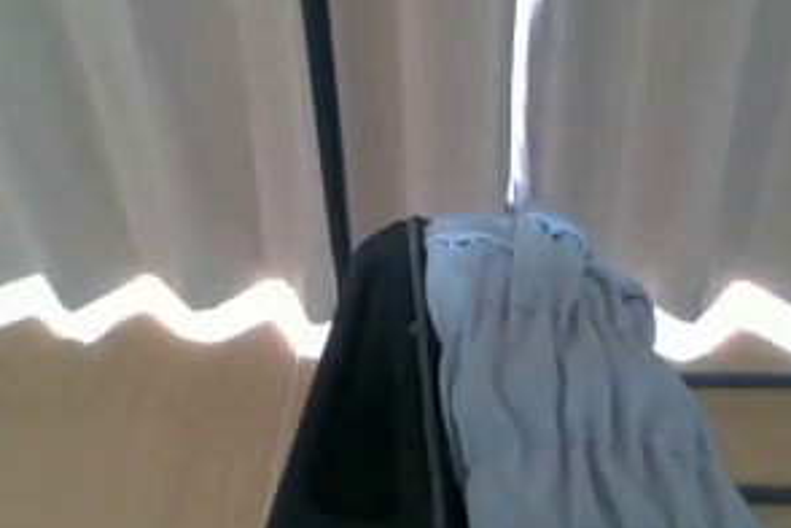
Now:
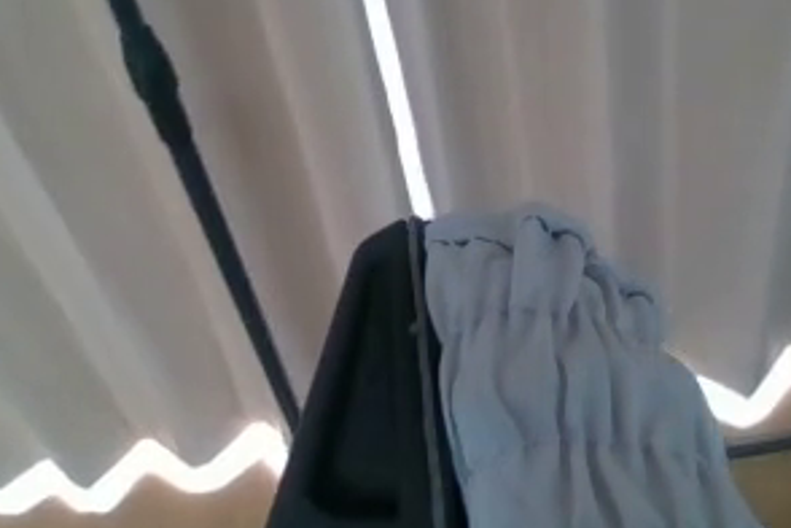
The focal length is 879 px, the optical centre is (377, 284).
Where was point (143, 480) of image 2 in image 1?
[135, 317]
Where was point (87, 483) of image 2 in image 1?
[74, 308]
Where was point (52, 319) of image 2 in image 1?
[76, 88]
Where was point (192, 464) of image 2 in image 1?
[193, 308]
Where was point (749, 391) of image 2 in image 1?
out of view
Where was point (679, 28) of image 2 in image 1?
out of view
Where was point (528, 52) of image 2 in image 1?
out of view
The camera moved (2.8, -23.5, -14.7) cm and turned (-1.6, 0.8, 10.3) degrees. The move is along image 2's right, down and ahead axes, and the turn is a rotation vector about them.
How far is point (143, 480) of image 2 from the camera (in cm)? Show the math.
Same point in image 1: (135, 317)
Lens distortion: small
With the camera's turn undone = (135, 317) rotated by (1.6, -0.8, -10.3) degrees = (130, 337)
Shift in y = 337 − 480 = -143 px
Pixels from centre = 337 − 284 = 53 px
Depth = (focal length × move down − pixels from centre × move ahead) / shift = (879 × (-23.5) − 53 × (-14.7)) / (-143) = (-20656.5 − (-779.1)) / (-143) = -19877.4 / (-143) = 139.0 cm
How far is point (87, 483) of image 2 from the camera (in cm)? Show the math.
Same point in image 1: (74, 308)
Lens distortion: small
With the camera's turn undone = (74, 308) rotated by (1.6, -0.8, -10.3) degrees = (68, 339)
Shift in y = 339 − 483 = -144 px
Pixels from centre = 339 − 284 = 55 px
Depth = (focal length × move down − pixels from centre × move ahead) / shift = (879 × (-23.5) − 55 × (-14.7)) / (-144) = (-20656.5 − (-808.5)) / (-144) = -19848 / (-144) = 137.8 cm
